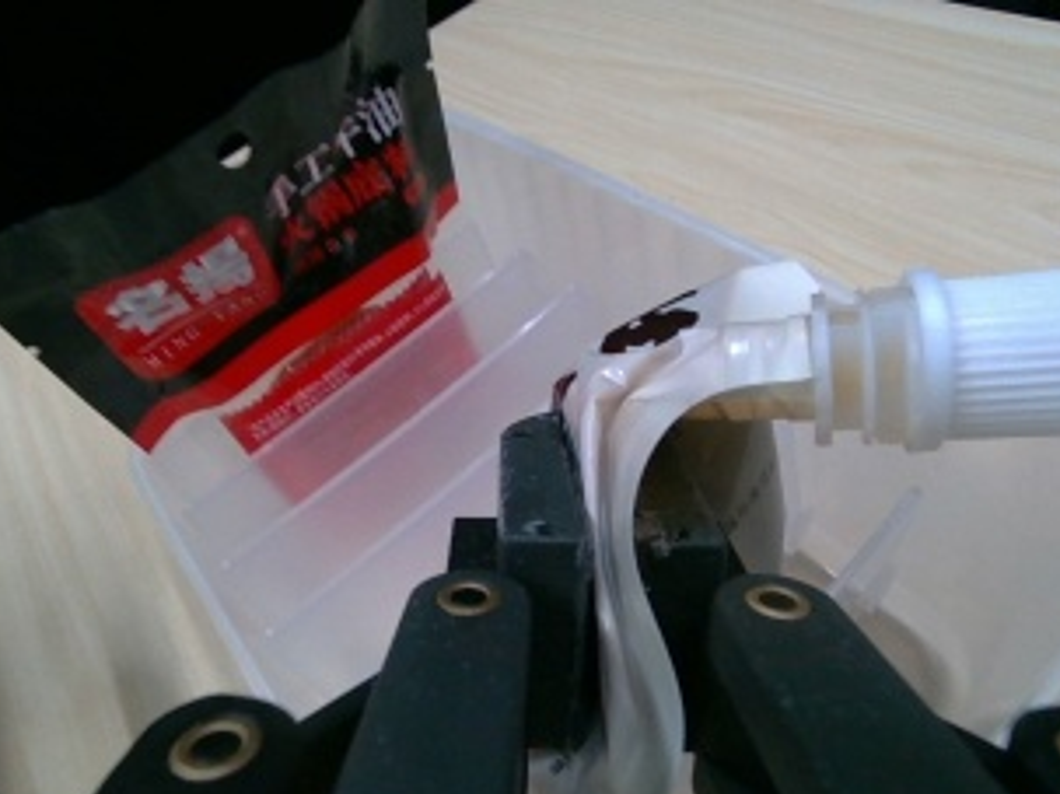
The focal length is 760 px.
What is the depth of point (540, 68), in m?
0.429
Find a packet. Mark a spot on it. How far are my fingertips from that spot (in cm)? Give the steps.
Where the fingertips would meet: pixel (563, 464), depth ≈ 11.2 cm
Packet: pixel (208, 292), depth ≈ 17.9 cm
Ahead = object depth - fingertip depth = 17.9 - 11.2 = 6.7 cm
Right of the fingertips ≈ -7.9 cm
Down from the fingertips ≈ -3.7 cm
Straight-line distance = sqrt(ahead^2 + right^2 + down^2) = sqrt(6.7^2 + (-7.9)^2 + (-3.7)^2) = 11.0 cm
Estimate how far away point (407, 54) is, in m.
0.183
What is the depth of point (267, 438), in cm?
20.8
